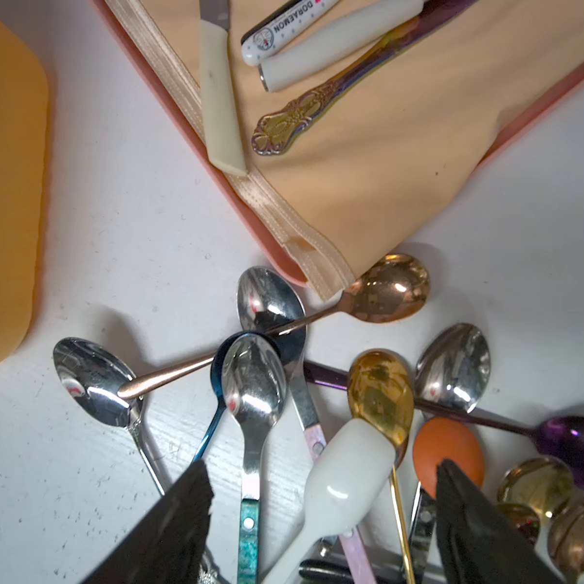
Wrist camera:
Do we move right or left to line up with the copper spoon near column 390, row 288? right
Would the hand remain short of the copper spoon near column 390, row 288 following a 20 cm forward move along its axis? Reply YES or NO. NO.
